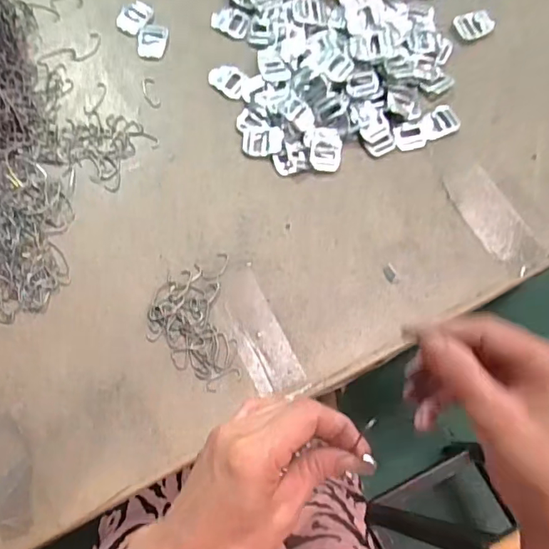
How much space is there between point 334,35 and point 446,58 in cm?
11.5

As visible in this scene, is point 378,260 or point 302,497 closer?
point 302,497

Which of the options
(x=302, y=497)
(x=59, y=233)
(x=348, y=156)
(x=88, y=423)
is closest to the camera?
(x=302, y=497)

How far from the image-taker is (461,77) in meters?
0.573

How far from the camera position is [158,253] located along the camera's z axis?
46.9cm

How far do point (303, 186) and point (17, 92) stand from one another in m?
0.300

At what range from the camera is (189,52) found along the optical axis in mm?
555

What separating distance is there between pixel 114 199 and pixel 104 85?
12.9 cm

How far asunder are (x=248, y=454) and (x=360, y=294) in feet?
0.875

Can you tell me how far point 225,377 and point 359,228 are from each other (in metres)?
0.193

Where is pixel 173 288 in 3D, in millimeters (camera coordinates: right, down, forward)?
(-96, 15, 457)

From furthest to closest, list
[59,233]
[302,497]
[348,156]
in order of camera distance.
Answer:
[348,156] > [59,233] > [302,497]

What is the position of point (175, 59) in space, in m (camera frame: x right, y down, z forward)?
(-0.107, -0.217, 0.552)

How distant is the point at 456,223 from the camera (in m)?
0.513

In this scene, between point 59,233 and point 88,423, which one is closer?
point 88,423

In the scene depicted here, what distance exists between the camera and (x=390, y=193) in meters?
0.523

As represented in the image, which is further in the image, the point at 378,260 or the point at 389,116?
the point at 389,116

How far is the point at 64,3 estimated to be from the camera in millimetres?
561

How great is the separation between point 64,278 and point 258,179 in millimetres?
209

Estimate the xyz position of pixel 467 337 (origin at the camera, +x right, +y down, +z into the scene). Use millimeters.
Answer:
(102, 37, 288)

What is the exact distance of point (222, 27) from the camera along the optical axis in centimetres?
57.0

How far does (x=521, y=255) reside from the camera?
0.508 metres

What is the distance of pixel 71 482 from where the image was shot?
38.3 cm
